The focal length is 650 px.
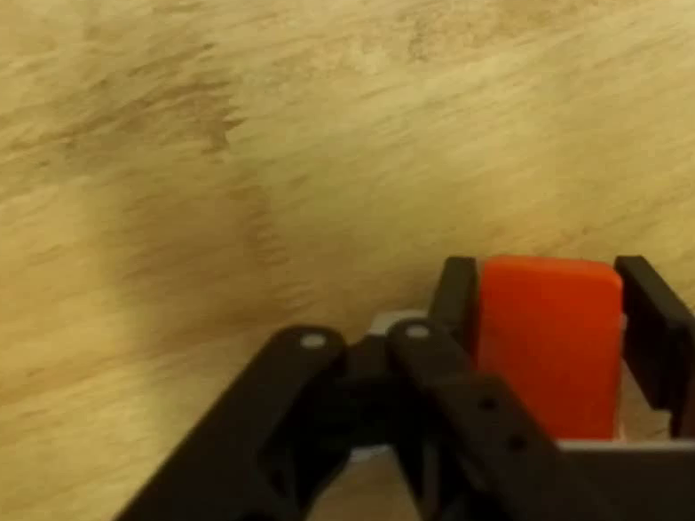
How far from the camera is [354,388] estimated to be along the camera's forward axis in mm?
116

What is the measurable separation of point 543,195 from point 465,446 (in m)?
0.09

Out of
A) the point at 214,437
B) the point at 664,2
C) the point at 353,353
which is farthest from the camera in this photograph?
the point at 664,2

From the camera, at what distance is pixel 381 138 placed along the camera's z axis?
6.39 inches

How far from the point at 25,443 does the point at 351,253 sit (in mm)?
93

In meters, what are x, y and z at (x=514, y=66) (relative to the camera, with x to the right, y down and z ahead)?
(0.042, -0.049, 0.159)

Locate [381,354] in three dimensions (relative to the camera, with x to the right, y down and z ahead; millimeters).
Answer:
(7, 18, 126)

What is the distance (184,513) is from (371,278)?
0.09 meters

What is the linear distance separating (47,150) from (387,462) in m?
0.11

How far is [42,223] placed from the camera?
16.8 centimetres

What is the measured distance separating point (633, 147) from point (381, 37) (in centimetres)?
7.0

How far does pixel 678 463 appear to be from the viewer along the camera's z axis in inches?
3.46

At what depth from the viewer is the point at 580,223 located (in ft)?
0.53

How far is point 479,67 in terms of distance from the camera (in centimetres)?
15.9

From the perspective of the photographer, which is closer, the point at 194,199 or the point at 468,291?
the point at 468,291

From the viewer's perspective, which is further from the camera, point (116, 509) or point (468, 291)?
point (116, 509)

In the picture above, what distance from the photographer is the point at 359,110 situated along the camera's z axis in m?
0.16

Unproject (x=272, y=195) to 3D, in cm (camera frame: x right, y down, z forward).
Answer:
(-1.8, -1.6, 16.5)

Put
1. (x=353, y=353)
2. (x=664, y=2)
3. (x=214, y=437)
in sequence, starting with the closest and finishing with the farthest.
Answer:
(x=214, y=437), (x=353, y=353), (x=664, y=2)

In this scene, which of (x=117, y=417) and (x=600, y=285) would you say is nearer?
(x=600, y=285)

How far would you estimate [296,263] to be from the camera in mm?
167

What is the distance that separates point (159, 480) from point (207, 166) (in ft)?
0.30

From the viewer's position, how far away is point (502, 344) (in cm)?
13.8
